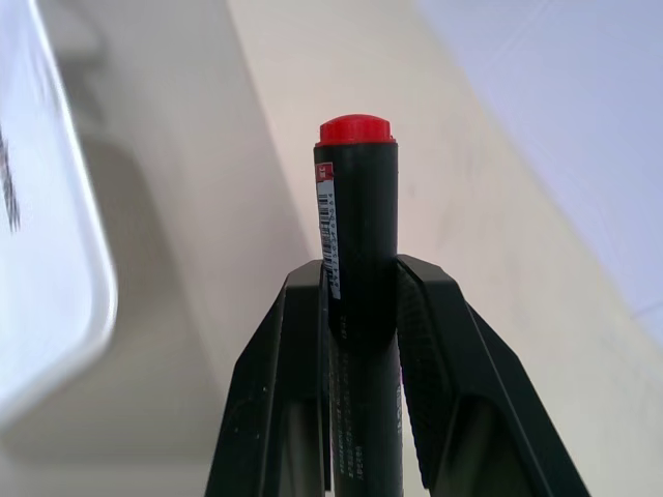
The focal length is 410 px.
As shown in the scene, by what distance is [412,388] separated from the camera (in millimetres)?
74

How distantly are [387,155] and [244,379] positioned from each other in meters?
0.05

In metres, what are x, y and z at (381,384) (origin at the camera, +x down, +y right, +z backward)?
(0.032, 0.013, -0.096)

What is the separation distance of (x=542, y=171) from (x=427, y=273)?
1.659 ft

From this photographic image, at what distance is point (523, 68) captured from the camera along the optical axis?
0.51 metres

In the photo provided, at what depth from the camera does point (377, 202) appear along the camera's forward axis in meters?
0.09

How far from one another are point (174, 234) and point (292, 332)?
0.655 ft

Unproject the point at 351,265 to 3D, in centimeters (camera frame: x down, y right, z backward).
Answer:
(0.4, 0.5, -8.9)

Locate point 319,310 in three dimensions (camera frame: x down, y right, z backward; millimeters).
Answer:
(11, -1, -74)

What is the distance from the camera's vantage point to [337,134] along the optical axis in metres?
0.08

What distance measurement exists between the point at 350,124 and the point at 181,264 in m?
0.18

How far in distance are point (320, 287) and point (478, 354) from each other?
1.24 inches

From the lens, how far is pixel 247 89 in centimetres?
37.2

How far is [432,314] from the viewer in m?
0.07

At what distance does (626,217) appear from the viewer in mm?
451

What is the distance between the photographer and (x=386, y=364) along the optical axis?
0.10 metres

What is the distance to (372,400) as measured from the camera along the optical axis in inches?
3.78
